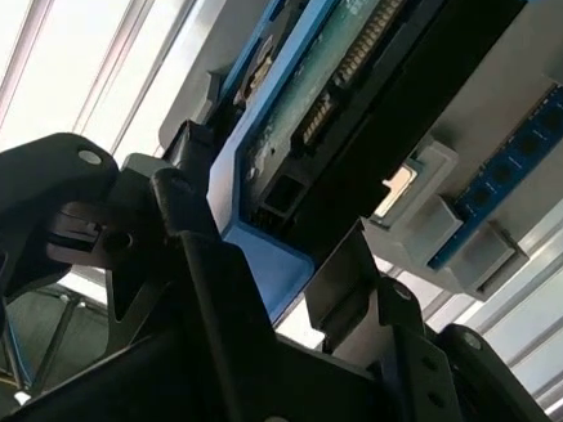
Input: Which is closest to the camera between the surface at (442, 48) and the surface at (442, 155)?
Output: That's the surface at (442, 48).
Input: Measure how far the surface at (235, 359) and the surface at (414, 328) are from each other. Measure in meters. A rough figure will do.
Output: That's roughly 0.05 m.
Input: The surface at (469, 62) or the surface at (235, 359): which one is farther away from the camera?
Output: I'd go with the surface at (469, 62).
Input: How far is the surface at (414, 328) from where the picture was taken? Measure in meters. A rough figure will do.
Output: Looks like 0.11 m.
